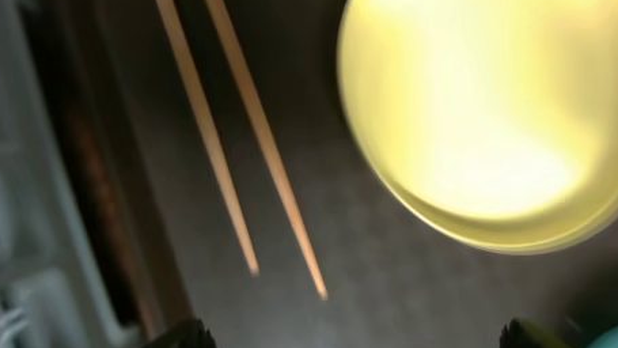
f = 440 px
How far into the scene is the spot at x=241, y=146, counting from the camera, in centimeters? 22.0 cm.
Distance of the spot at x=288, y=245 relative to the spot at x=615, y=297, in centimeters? 19.4 cm.
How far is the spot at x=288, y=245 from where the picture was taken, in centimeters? 22.0 cm.
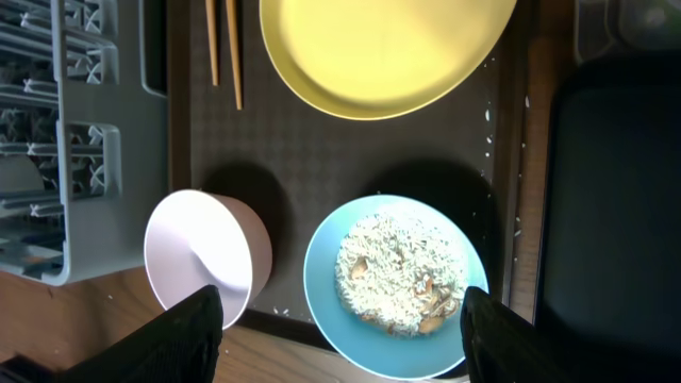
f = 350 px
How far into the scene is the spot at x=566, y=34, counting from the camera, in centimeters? 20.8 cm.
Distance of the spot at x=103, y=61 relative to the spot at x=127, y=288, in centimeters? 25.2 cm.
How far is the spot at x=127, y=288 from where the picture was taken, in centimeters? 39.6 cm.
